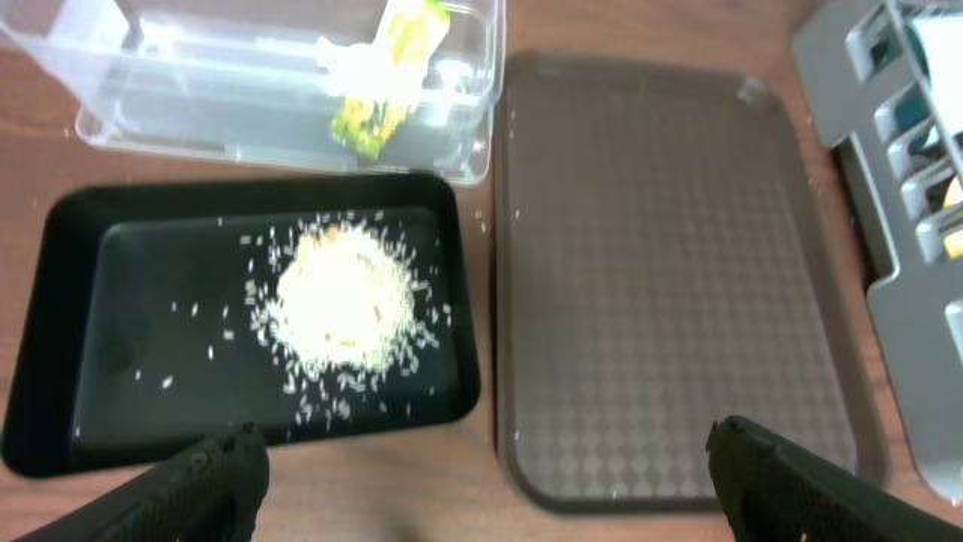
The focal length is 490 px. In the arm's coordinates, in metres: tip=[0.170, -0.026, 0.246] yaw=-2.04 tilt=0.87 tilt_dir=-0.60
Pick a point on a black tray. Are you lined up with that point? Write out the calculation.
Black tray: pixel (142, 250)
Spot straight below the gripper: (421, 471)
Offset right in the picture ≈ -0.212 m
Offset up in the picture ≈ 0.146 m
Picture right, in the arm's axes = (cos(yaw), sin(yaw)) = (cos(-2.04), sin(-2.04)) = (-0.452, -0.892)
Picture up, in the arm's axes = (-sin(yaw), cos(yaw)) = (0.892, -0.452)
Move = offset right × picture right + offset up × picture up = -0.212 × (-0.452, -0.892) + 0.146 × (0.892, -0.452) = (0.226, 0.123) m
Goal = tip + move = (0.170, -0.026) + (0.226, 0.123) = (0.396, 0.097) m
Length of the move = √(0.226² + 0.123²) = 0.257 m
Lined up (within 0.02 m)? 0.257 ≥ 0.02, so no
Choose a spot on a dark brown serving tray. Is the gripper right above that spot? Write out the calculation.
Dark brown serving tray: pixel (673, 328)
Spot straight below the gripper: (421, 471)
Offset right in the picture ≈ 0.195 m
Offset up in the picture ≈ 0.108 m
Picture right, in the arm's axes = (cos(yaw), sin(yaw)) = (cos(-2.04), sin(-2.04)) = (-0.452, -0.892)
Picture up, in the arm's axes = (-sin(yaw), cos(yaw)) = (0.892, -0.452)
Move = offset right × picture right + offset up × picture up = 0.195 × (-0.452, -0.892) + 0.108 × (0.892, -0.452) = (0.008, -0.223) m
Goal = tip + move = (0.170, -0.026) + (0.008, -0.223) = (0.178, -0.249) m
Length of the move = √(0.008² + (-0.223)²) = 0.223 m
Lined up (within 0.02 m)? 0.223 ≥ 0.02, so no
